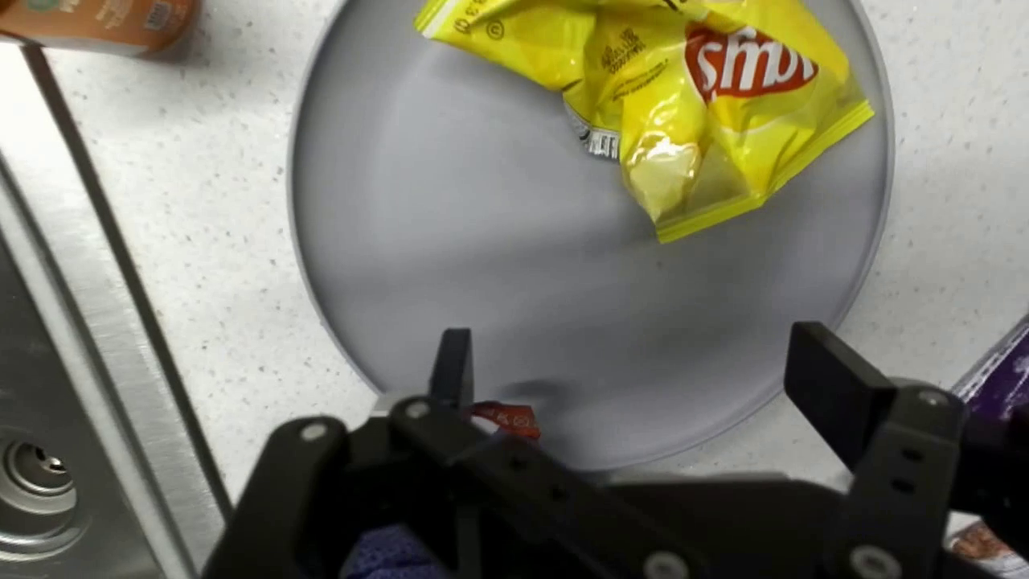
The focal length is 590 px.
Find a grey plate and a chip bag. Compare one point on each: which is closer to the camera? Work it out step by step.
Grey plate: pixel (469, 227), depth ≈ 26.7 cm
Chip bag: pixel (709, 89), depth ≈ 21.4 cm
Compare the depths: 21.4 < 26.7
Closer: chip bag
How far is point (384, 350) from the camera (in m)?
0.275
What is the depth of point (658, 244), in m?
0.278
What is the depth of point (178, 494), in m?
0.297
